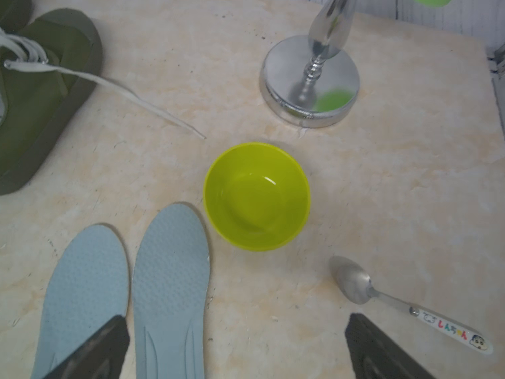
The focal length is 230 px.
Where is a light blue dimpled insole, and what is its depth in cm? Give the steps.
Position in the image: (170, 283)
Endpoints: (132, 291), (206, 291)
Apparent size = 206 - 132 = 74 px
Real size ≈ 7.8 cm
Depth = focal length · real size / apparent size = 230 · 7.8 / 74 = 24.2 cm
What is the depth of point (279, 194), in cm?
27.5
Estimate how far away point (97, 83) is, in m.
0.323
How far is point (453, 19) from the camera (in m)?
0.395
